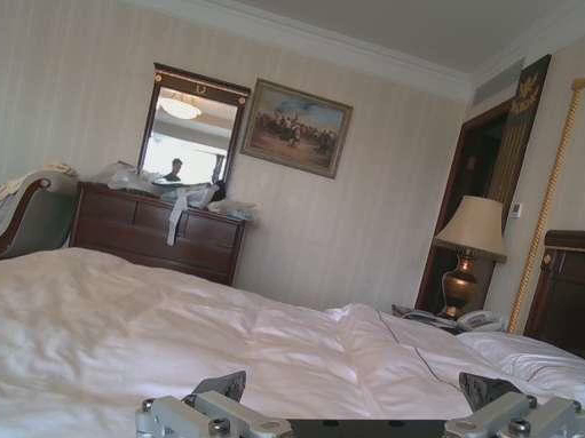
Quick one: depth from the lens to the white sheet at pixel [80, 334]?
86.6 cm
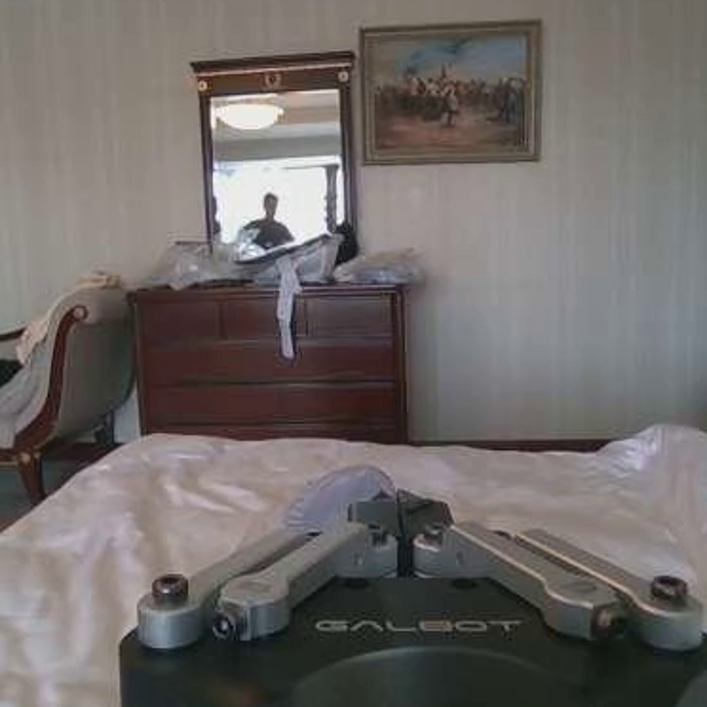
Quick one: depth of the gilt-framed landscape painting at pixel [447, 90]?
337.9 cm
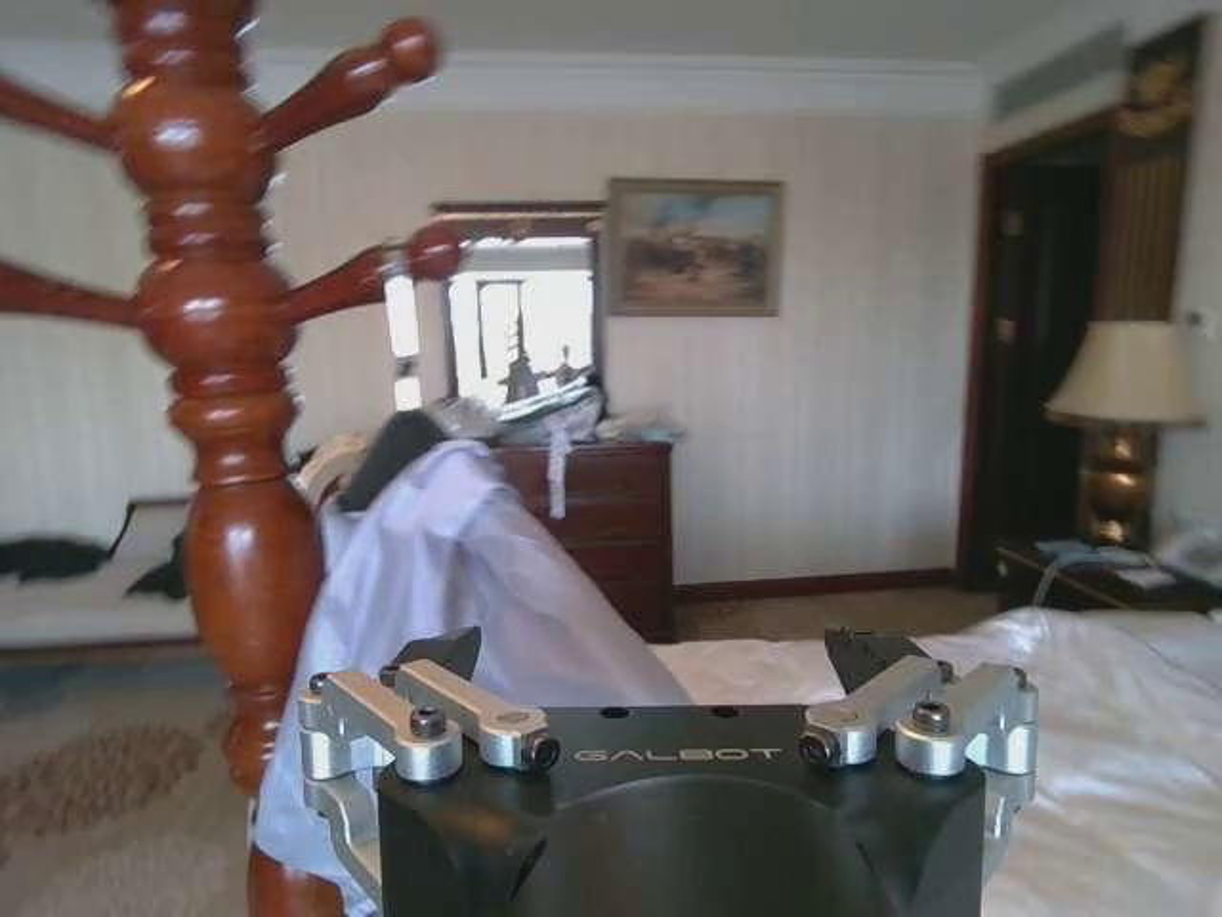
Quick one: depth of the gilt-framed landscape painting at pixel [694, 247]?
347.5 cm
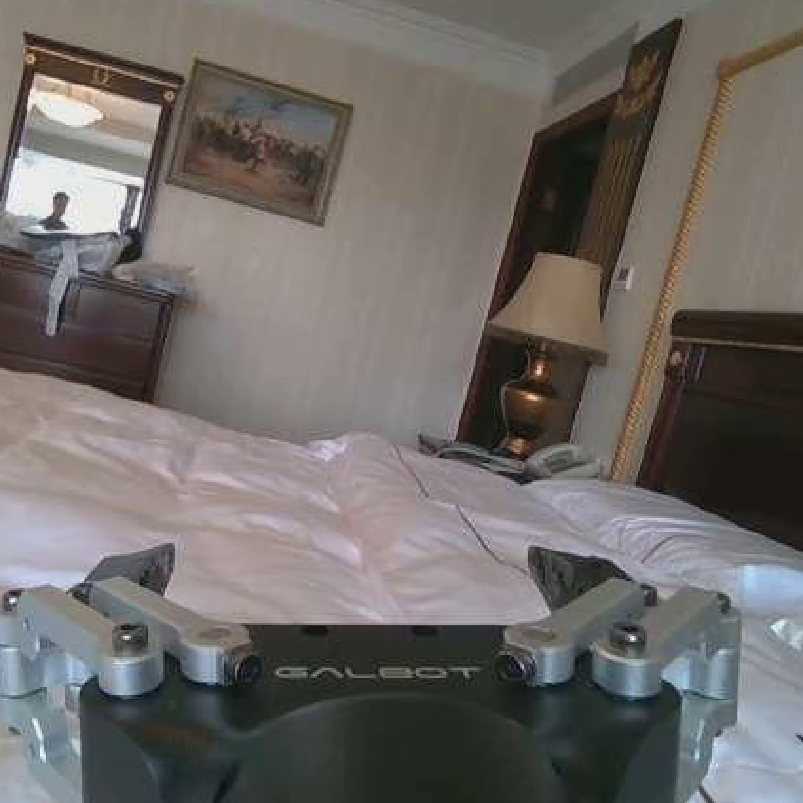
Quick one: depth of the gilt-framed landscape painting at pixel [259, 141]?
370.5 cm
